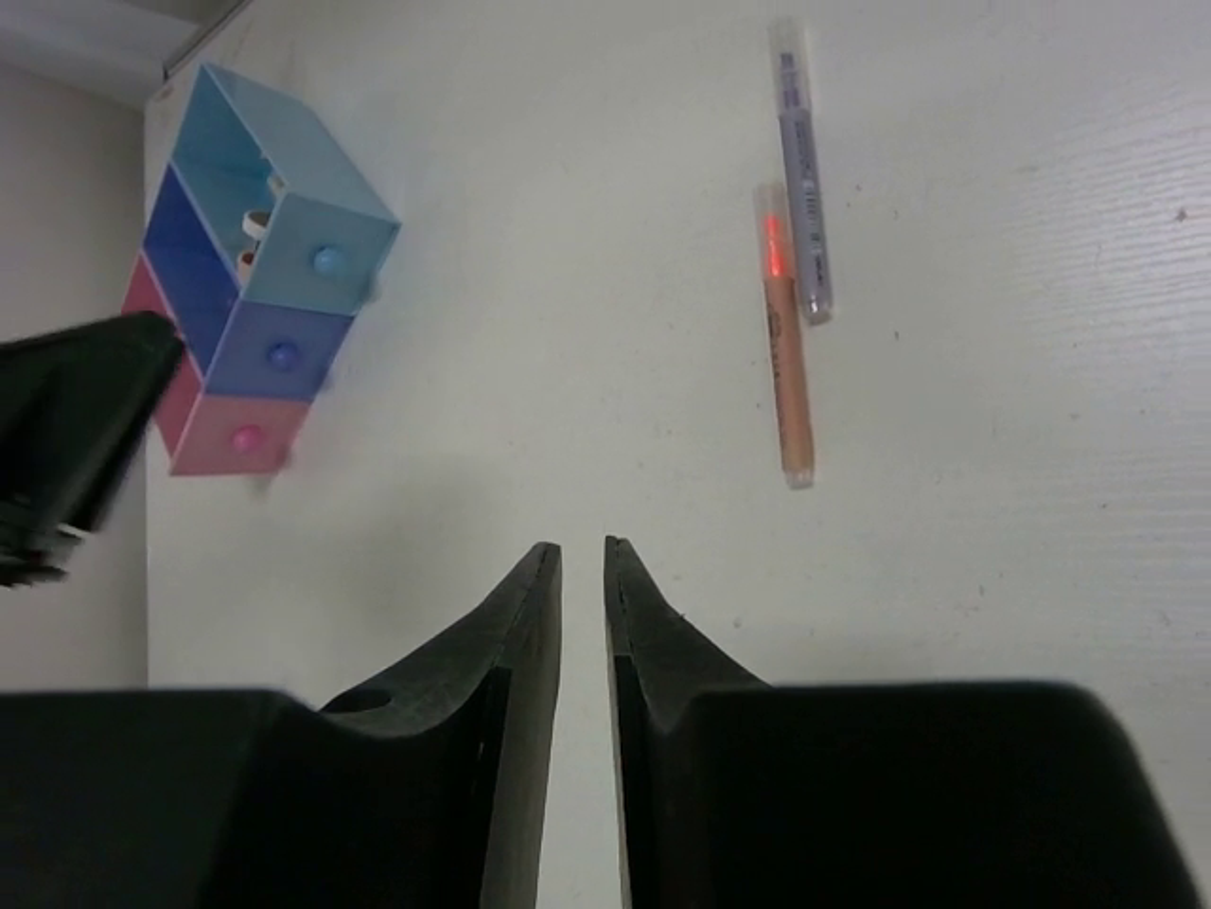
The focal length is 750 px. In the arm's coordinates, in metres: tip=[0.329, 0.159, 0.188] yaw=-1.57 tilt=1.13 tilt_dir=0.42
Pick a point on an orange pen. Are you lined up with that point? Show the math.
Orange pen: at (791, 408)
Spot straight below the gripper: (880, 543)
Error right in the image ≈ -0.028 m
Error up in the image ≈ 0.052 m
Image right, in the arm's axes = (cos(yaw), sin(yaw)) = (cos(-1.57), sin(-1.57)) = (0.001, -1.000)
Image up, in the arm's axes = (-sin(yaw), cos(yaw)) = (1.000, 0.001)
Move = error right * image right + error up * image up = -0.028 * (0.001, -1.000) + 0.052 * (1.000, 0.001) = (0.052, 0.028) m
Goal = tip + move = (0.329, 0.159) + (0.052, 0.028) = (0.381, 0.187) m
Distance to move = sqrt(0.052^2 + 0.028^2) = 0.059 m
Lined up (within 0.02 m)? 0.059 >= 0.02, so no
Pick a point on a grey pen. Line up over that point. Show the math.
Grey pen: at (788, 52)
Spot straight below the gripper: (880, 543)
Error right in the image ≈ -0.023 m
Error up in the image ≈ 0.194 m
Image right, in the arm's axes = (cos(yaw), sin(yaw)) = (cos(-1.57), sin(-1.57)) = (0.001, -1.000)
Image up, in the arm's axes = (-sin(yaw), cos(yaw)) = (1.000, 0.001)
Move = error right * image right + error up * image up = -0.023 * (0.001, -1.000) + 0.194 * (1.000, 0.001) = (0.194, 0.023) m
Goal = tip + move = (0.329, 0.159) + (0.194, 0.023) = (0.523, 0.182) m
Distance to move = sqrt(0.194^2 + 0.023^2) = 0.195 m
Lined up before moving (within 0.02 m)? 0.195 >= 0.02, so no
